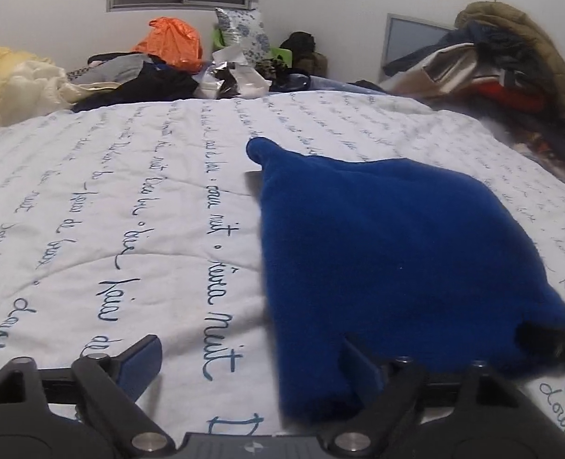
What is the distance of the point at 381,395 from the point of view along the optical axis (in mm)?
76

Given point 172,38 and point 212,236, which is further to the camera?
point 172,38

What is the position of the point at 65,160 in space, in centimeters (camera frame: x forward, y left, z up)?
(37.7, 27.6, 9.5)

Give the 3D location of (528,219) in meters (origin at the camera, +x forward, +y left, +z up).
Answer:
(0.362, -0.315, 0.020)

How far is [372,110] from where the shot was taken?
2.417 ft

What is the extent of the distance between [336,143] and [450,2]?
209.9 centimetres

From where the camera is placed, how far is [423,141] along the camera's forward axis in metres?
0.58

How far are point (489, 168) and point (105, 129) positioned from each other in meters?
0.65

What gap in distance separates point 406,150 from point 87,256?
46.6 cm

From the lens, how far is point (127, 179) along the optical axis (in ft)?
1.10

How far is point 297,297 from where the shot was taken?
17.1cm

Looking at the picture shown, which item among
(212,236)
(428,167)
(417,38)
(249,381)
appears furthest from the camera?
(417,38)

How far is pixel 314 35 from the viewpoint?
2.65m

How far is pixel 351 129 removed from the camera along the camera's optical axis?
57.1 centimetres

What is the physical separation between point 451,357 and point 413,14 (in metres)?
2.53

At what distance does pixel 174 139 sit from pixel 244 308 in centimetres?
33.2

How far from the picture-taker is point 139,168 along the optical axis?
0.36 metres

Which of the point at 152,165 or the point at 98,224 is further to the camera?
the point at 152,165

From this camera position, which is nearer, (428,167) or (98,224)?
(98,224)

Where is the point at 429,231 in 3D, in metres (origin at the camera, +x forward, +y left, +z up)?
(0.224, -0.101, 0.000)

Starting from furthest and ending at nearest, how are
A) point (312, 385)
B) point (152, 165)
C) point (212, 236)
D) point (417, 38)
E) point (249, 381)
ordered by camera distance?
point (417, 38)
point (152, 165)
point (212, 236)
point (249, 381)
point (312, 385)

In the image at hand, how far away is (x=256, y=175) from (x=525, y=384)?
310mm

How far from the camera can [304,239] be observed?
203 mm
